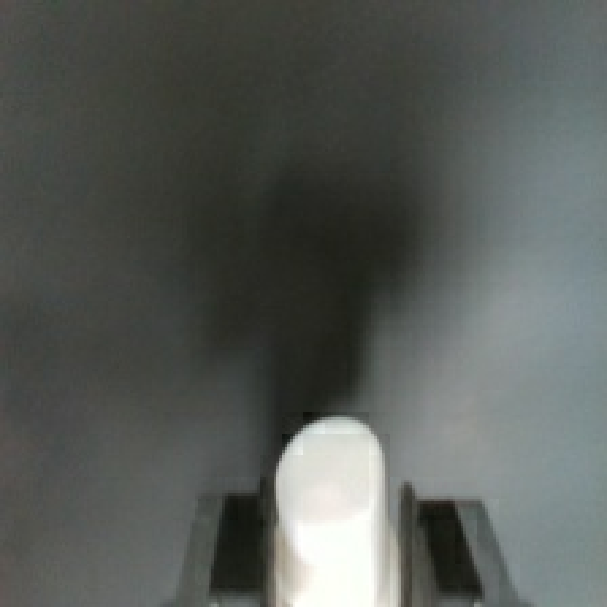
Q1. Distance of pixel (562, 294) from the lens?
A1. Approx. 114 millimeters.

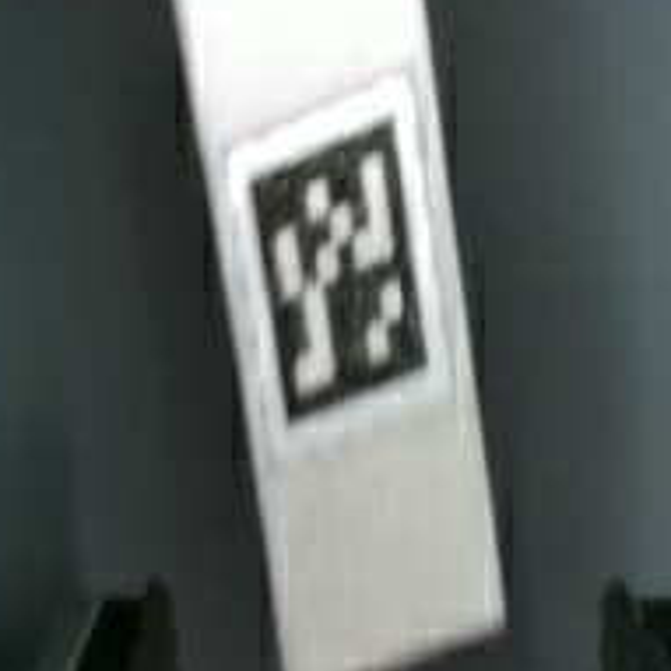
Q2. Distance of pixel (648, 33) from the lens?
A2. Approx. 96 millimeters.

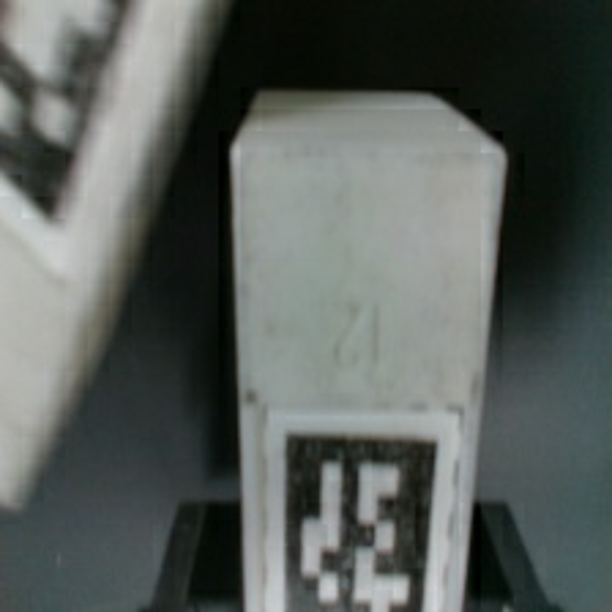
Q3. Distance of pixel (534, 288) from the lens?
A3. Approx. 90 millimeters.

